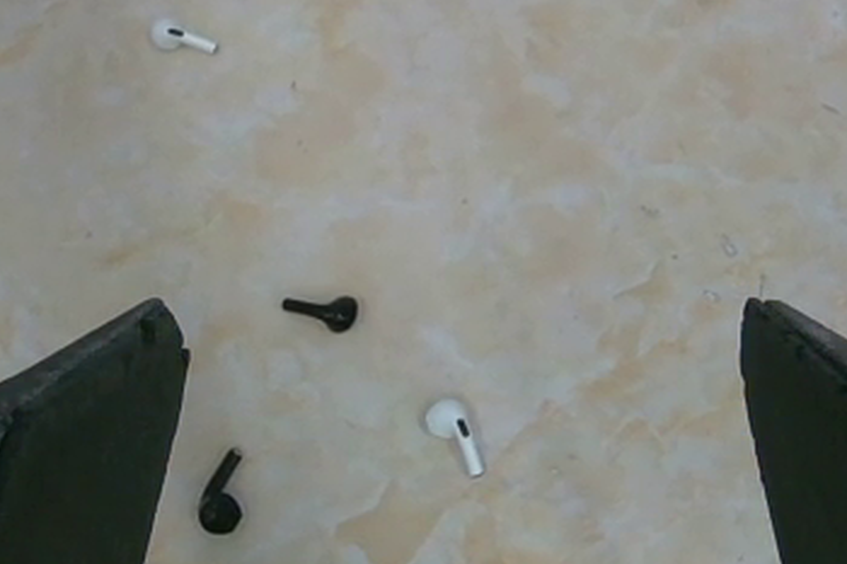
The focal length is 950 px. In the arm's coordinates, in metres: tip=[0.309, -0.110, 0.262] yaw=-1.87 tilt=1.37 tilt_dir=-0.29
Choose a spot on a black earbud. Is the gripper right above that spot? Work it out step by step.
Black earbud: pixel (216, 507)
Spot straight below the gripper: (478, 558)
Gap right in the image ~ -0.101 m
Gap up in the image ~ 0.016 m
Image right, in the arm's axes = (cos(yaw), sin(yaw)) = (cos(-1.87), sin(-1.87)) = (-0.295, -0.956)
Image up, in the arm's axes = (-sin(yaw), cos(yaw)) = (0.956, -0.295)
Move = gap right * image right + gap up * image up = -0.101 * (-0.295, -0.956) + 0.016 * (0.956, -0.295) = (0.045, 0.092) m
Target = tip + move = (0.309, -0.110) + (0.045, 0.092) = (0.354, -0.018) m
Distance to move = sqrt(0.045**2 + 0.092**2) = 0.102 m
Lined up (within 0.02 m)? 0.102 >= 0.02, so no
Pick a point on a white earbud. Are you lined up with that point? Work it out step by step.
White earbud: pixel (448, 422)
Spot straight below the gripper: (478, 558)
Gap right in the image ~ -0.011 m
Gap up in the image ~ 0.050 m
Image right, in the arm's axes = (cos(yaw), sin(yaw)) = (cos(-1.87), sin(-1.87)) = (-0.295, -0.956)
Image up, in the arm's axes = (-sin(yaw), cos(yaw)) = (0.956, -0.295)
Move = gap right * image right + gap up * image up = -0.011 * (-0.295, -0.956) + 0.050 * (0.956, -0.295) = (0.051, -0.004) m
Target = tip + move = (0.309, -0.110) + (0.051, -0.004) = (0.360, -0.114) m
Distance to move = sqrt(0.051**2 + (-0.004)**2) = 0.051 m
Lined up (within 0.02 m)? 0.051 >= 0.02, so no
